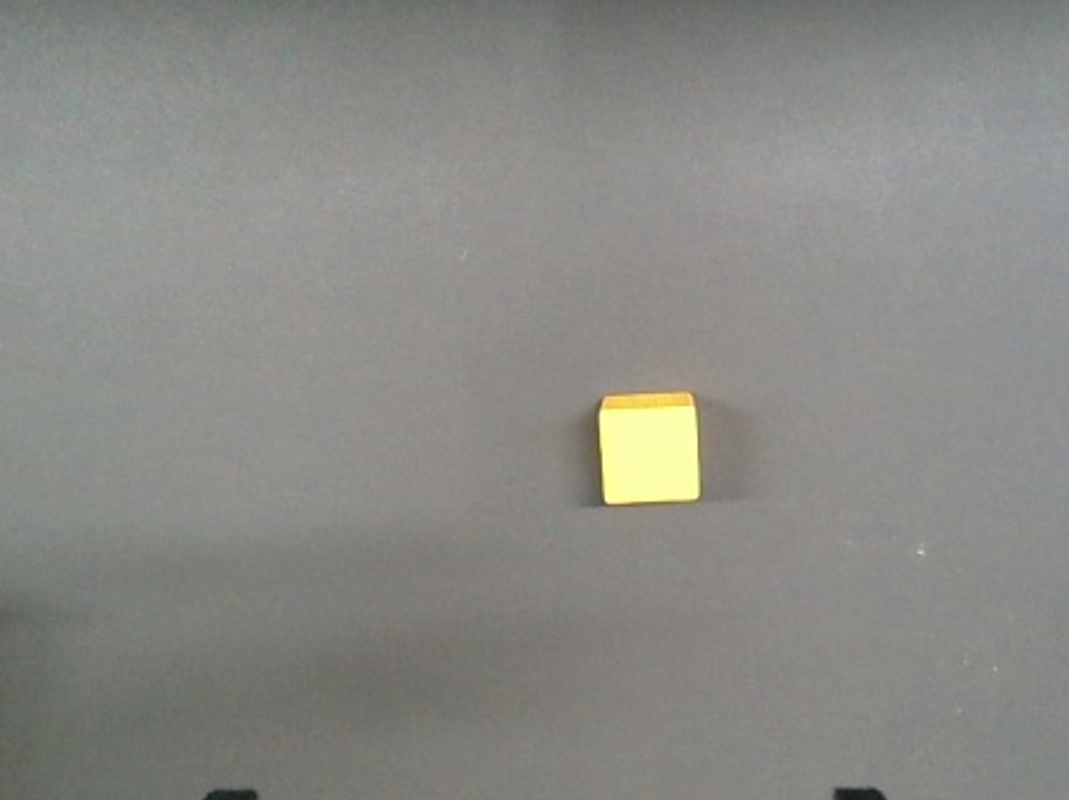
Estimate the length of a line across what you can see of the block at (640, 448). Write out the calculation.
True span ≈ 5.4 cm
Opposite edges: (595, 448), (701, 448)
Span in the image = 701 - 595 = 106 px
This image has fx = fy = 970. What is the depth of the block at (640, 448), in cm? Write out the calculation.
Depth = focal length * true span / span in the image = 970 * 5.4 / 106 = 49.4 cm
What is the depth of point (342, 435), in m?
0.56
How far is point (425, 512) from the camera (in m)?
0.57
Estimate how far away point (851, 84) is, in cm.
50.8
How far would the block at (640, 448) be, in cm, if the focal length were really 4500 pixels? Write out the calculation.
Depth = focal length * true span / span in the image = 4500 * 5.4 / 106 = 229.2 cm
